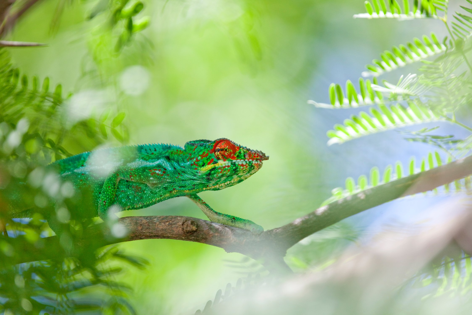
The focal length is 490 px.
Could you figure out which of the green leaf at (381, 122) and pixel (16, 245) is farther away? Farther: the green leaf at (381, 122)
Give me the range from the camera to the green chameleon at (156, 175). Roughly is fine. I'd say 35 cm.
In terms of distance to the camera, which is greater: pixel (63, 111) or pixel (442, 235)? Pixel (63, 111) is farther.
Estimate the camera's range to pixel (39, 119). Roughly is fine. About 32 cm.
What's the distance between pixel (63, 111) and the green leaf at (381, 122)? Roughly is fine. The distance is about 21 cm.
